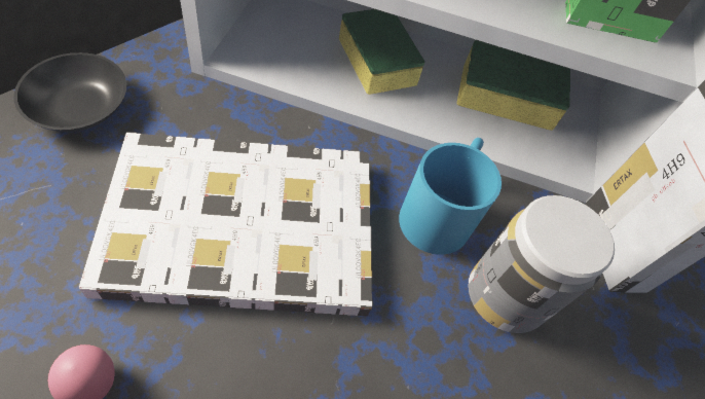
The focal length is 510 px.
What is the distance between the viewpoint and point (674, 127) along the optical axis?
16.08 inches

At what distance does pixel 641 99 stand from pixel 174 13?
74.8 centimetres

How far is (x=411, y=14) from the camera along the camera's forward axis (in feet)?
1.38

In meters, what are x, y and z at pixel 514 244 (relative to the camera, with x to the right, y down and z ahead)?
(0.115, 0.032, 0.377)

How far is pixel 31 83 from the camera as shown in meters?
0.49

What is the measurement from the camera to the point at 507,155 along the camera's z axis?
1.739 feet

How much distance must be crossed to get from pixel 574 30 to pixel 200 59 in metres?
0.35

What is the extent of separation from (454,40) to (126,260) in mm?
432

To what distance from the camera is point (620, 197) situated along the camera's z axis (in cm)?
46.7

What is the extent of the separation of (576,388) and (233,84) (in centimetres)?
43.2

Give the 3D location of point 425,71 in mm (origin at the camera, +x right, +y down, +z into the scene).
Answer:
(81, -143, 582)

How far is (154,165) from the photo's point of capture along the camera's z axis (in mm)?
458

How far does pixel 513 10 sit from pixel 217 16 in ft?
0.97

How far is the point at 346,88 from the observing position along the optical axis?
551mm

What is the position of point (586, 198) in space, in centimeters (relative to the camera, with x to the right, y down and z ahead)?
(23.1, 0.0, 52.7)

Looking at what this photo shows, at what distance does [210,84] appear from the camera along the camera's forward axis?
1.799 ft

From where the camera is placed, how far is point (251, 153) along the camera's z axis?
48.0 centimetres
